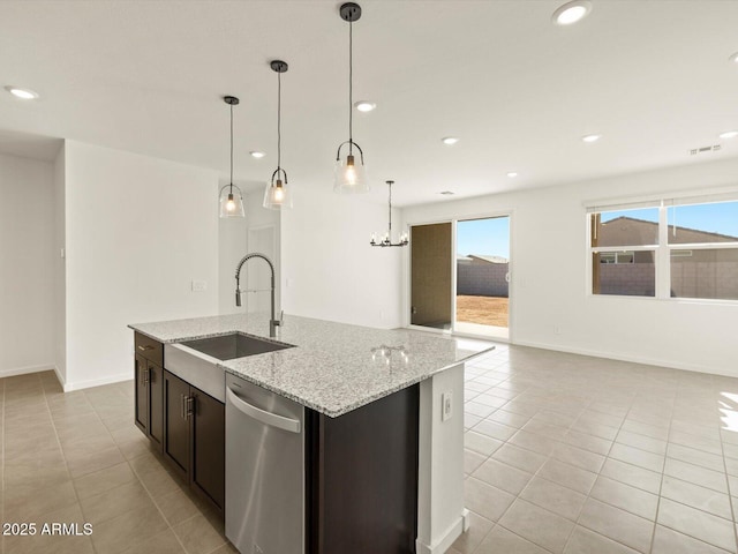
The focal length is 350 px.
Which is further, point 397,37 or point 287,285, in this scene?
point 287,285

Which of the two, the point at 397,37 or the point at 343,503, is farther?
the point at 397,37

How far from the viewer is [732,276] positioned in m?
4.31

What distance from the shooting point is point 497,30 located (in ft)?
6.40

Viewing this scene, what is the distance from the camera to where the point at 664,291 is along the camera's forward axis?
4707 millimetres

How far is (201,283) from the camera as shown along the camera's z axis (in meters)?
4.55

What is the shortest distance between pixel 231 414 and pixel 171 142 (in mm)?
3266

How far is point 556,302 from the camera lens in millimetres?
5574

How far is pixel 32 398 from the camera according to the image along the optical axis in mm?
3490

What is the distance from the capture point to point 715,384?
390 centimetres

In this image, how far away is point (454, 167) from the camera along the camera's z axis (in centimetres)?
464

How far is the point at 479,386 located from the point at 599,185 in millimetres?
3579

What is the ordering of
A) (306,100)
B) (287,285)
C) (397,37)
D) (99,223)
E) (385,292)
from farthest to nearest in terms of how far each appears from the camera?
(385,292) > (287,285) > (99,223) > (306,100) > (397,37)

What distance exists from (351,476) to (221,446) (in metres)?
0.73

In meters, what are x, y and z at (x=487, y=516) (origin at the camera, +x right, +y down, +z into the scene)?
(0.64, 1.29, 1.87)

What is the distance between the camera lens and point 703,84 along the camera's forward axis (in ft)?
8.29

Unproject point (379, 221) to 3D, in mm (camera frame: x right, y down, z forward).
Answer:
(227, -1160, 7227)

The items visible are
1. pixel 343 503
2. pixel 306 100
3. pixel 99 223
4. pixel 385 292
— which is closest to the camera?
pixel 343 503

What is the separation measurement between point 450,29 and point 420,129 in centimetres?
142

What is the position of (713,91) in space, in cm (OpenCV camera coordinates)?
(260, -140, 263)

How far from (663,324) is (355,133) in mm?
4729

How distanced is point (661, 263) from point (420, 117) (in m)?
4.10

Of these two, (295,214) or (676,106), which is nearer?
(676,106)
